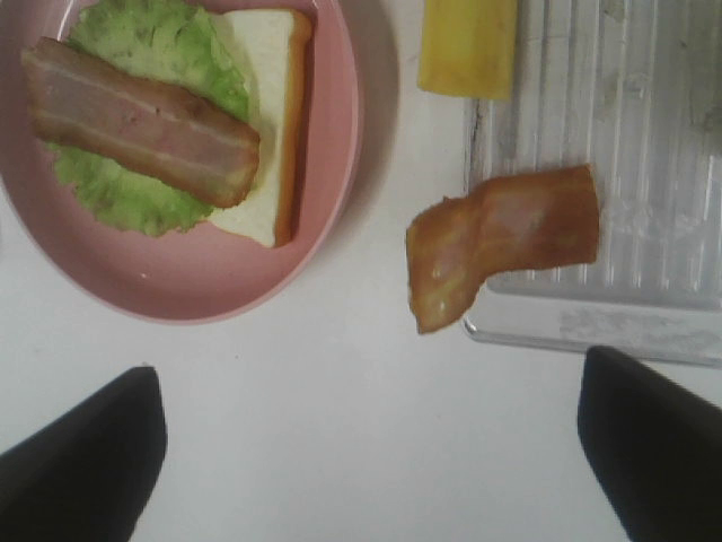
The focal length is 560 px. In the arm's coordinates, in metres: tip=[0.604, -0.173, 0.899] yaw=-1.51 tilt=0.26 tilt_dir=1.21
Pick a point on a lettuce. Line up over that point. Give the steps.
Lettuce: pixel (161, 40)
Where the gripper would land: (409, 287)
Offset right in the picture ≈ -0.130 m
Offset up in the picture ≈ 0.087 m
Picture right, in the arm's axes = (cos(yaw), sin(yaw)) = (cos(-1.51), sin(-1.51)) = (0.061, -0.998)
Picture up, in the arm's axes = (-sin(yaw), cos(yaw)) = (0.998, 0.061)
Move = offset right × picture right + offset up × picture up = -0.130 × (0.061, -0.998) + 0.087 × (0.998, 0.061) = (0.079, 0.135) m
Goal = tip + move = (0.604, -0.173) + (0.079, 0.135) = (0.683, -0.038) m
Distance to move = √(0.079² + 0.135²) = 0.156 m
Lined up already (within 0.02 m)? 0.156 ≥ 0.02, so no
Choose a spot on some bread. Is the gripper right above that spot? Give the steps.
Bread: pixel (266, 40)
Where the gripper would land: (409, 287)
Offset right in the picture ≈ -0.078 m
Offset up in the picture ≈ 0.087 m
Picture right, in the arm's axes = (cos(yaw), sin(yaw)) = (cos(-1.51), sin(-1.51)) = (0.061, -0.998)
Picture up, in the arm's axes = (-sin(yaw), cos(yaw)) = (0.998, 0.061)
Move = offset right × picture right + offset up × picture up = -0.078 × (0.061, -0.998) + 0.087 × (0.998, 0.061) = (0.082, 0.083) m
Goal = tip + move = (0.604, -0.173) + (0.082, 0.083) = (0.686, -0.090) m
Distance to move = √(0.082² + 0.083²) = 0.117 m
Lined up (within 0.02 m)? 0.117 ≥ 0.02, so no
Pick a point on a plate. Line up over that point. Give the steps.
Plate: pixel (204, 273)
Where the gripper would land: (409, 287)
Offset right in the picture ≈ -0.119 m
Offset up in the picture ≈ -0.029 m (measured parallel to the ground, though from here the point appears above the landing spot)
Picture right, in the arm's axes = (cos(yaw), sin(yaw)) = (cos(-1.51), sin(-1.51)) = (0.061, -0.998)
Picture up, in the arm's axes = (-sin(yaw), cos(yaw)) = (0.998, 0.061)
Move = offset right × picture right + offset up × picture up = -0.119 × (0.061, -0.998) + (-0.029) × (0.998, 0.061) = (-0.036, 0.117) m
Goal = tip + move = (0.604, -0.173) + (-0.036, 0.117) = (0.568, -0.056) m
Distance to move = √((-0.036)² + 0.117²) = 0.122 m
Lined up already (within 0.02 m)? 0.122 ≥ 0.02, so no
